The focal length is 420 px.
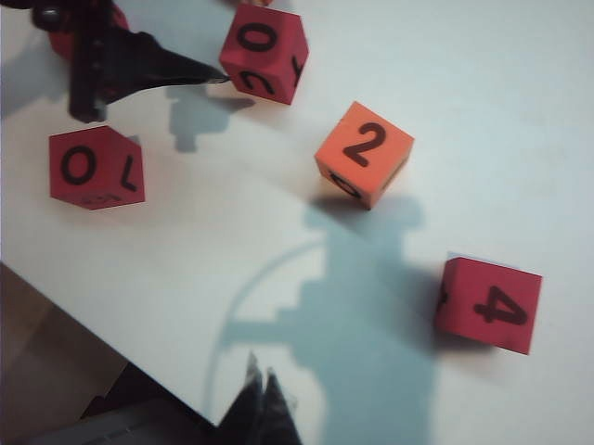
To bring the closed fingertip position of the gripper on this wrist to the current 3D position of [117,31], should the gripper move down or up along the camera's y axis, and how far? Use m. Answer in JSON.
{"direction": "up", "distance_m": 0.134}

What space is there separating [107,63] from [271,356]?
0.231m

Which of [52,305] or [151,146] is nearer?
[151,146]

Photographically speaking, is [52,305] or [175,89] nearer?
[175,89]

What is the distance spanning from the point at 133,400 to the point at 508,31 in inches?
39.05

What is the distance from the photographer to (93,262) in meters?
0.365

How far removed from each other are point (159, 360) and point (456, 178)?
278 millimetres

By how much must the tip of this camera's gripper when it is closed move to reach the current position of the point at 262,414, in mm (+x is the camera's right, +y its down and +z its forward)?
(1, 0, -14)

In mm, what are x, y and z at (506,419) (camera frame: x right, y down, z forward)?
(144, 141, 300)

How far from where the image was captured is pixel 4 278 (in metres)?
1.192

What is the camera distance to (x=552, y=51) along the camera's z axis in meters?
0.338

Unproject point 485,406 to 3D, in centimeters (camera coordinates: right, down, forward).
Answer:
(13.1, 13.3, 30.3)

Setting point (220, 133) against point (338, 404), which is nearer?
point (338, 404)

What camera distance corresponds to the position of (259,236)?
13.68 inches

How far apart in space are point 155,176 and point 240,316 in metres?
0.144

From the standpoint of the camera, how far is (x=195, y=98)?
0.377 metres

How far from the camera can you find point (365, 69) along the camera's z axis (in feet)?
1.176

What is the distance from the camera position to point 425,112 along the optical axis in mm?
345

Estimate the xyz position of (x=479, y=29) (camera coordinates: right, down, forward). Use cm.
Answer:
(14.6, -15.9, 35.0)

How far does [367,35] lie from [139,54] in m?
0.213

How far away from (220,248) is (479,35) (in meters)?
0.277

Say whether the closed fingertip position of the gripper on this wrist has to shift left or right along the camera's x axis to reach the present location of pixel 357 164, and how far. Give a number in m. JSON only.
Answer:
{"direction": "right", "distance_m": 0.048}

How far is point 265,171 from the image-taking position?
356 mm

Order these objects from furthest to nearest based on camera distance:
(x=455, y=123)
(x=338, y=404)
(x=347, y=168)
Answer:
(x=455, y=123), (x=338, y=404), (x=347, y=168)

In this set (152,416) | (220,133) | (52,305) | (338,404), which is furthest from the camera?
(52,305)

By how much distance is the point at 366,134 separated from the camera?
29.6 centimetres

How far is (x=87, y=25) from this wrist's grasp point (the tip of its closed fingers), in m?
0.211
